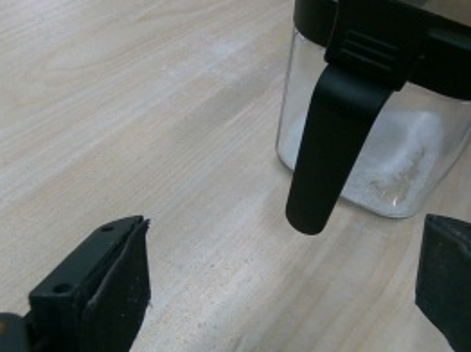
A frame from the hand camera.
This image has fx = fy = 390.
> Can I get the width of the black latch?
The black latch is approximately 1.7 centimetres in width.
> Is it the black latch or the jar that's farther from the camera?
Measured from the camera, the farther of the black latch and the jar is the jar.
